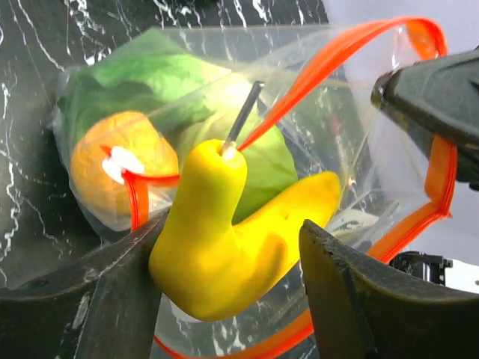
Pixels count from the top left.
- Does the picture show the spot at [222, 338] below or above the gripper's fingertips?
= below
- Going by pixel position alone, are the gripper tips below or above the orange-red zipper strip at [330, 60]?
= below
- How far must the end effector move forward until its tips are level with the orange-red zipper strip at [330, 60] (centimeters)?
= 3.2
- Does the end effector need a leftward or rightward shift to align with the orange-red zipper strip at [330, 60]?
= right
